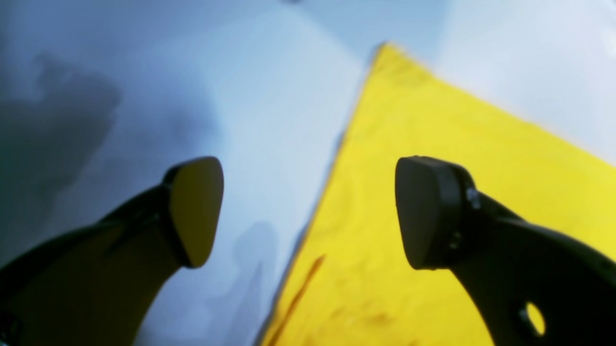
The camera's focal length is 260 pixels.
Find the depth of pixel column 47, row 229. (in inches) Around 8.4 inches.
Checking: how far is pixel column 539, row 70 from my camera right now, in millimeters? The camera is 337 millimeters from pixel column 539, row 70.
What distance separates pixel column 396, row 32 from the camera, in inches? Pixel column 396, row 32 sits about 12.8 inches away.
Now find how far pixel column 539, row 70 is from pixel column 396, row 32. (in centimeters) They're about 19.6 centimeters apart.
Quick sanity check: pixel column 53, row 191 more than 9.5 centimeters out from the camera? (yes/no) Yes
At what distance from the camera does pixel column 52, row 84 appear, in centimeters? 25.0 centimeters, roughly.
